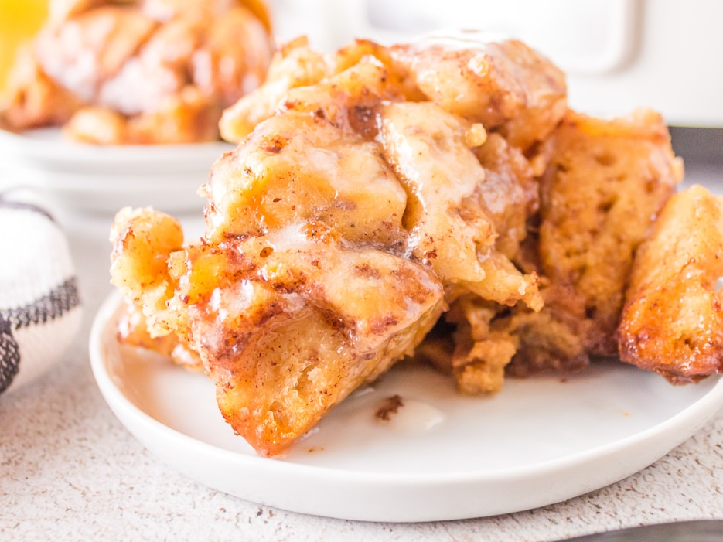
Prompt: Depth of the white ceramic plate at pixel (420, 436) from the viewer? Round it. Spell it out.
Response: thirty-one centimetres

